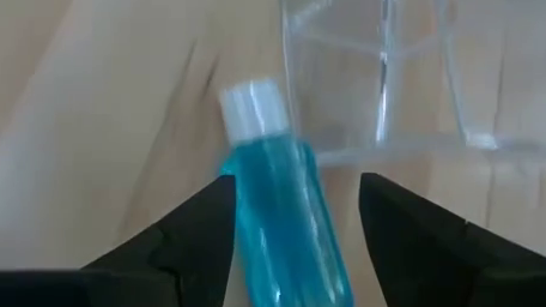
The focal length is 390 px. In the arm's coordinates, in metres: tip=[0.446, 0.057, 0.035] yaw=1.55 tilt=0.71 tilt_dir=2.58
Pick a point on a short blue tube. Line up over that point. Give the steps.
Short blue tube: at (283, 232)
Spot straight below the gripper: (260, 195)
Gap right in the image ≈ 0.008 m
Gap up in the image ≈ -0.013 m
Image right, in the arm's axes = (cos(yaw), sin(yaw)) = (cos(1.55), sin(1.55)) = (0.021, 1.000)
Image up, in the arm's axes = (-sin(yaw), cos(yaw)) = (-1.000, 0.021)
Move = gap right * image right + gap up * image up = 0.008 * (0.021, 1.000) + (-0.013) * (-1.000, 0.021) = (0.013, 0.008) m
Goal = tip + move = (0.446, 0.057) + (0.013, 0.008) = (0.459, 0.065) m
Length of the move = sqrt(0.013^2 + 0.008^2) = 0.015 m
Lined up before the move (within 0.02 m)? 0.015 < 0.02, so yes
